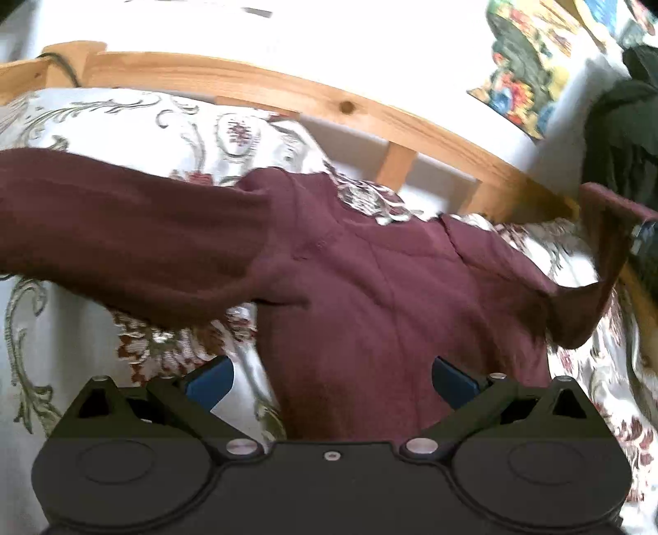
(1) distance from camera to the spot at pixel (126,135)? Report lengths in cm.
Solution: about 19 centimetres
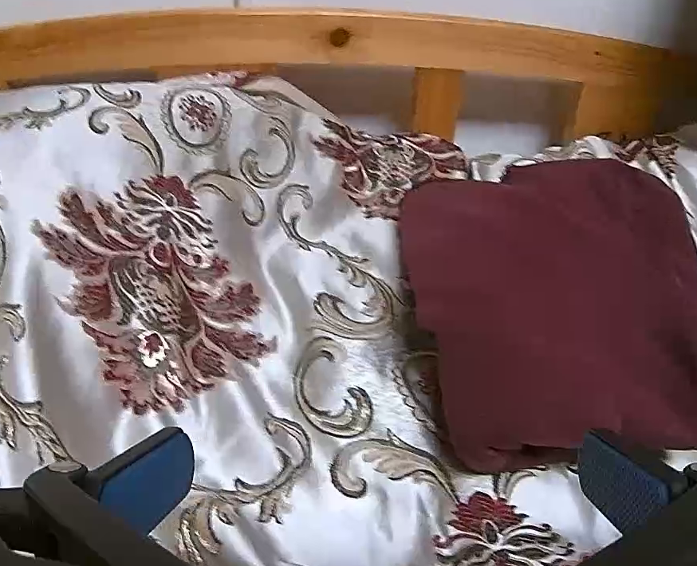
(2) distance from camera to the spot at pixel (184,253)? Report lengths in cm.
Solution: about 40 centimetres
